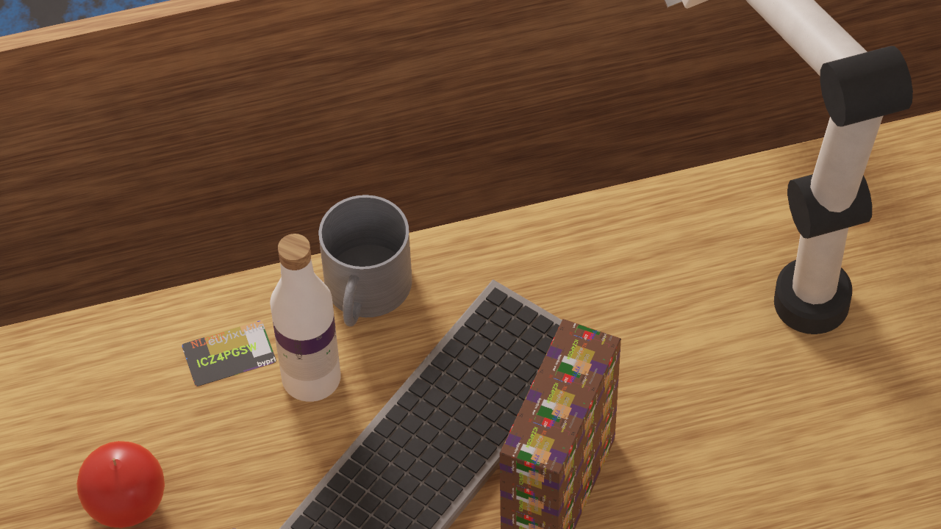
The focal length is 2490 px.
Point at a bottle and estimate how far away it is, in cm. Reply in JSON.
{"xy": [303, 325], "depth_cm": 238.5}
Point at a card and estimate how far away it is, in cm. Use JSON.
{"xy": [229, 353], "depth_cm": 253.4}
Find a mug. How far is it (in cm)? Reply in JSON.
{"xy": [365, 256], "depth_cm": 259.4}
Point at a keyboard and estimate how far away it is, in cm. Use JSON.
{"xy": [438, 425], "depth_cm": 246.4}
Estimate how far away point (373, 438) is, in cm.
245.6
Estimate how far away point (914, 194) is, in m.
2.63
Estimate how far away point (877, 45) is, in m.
3.00
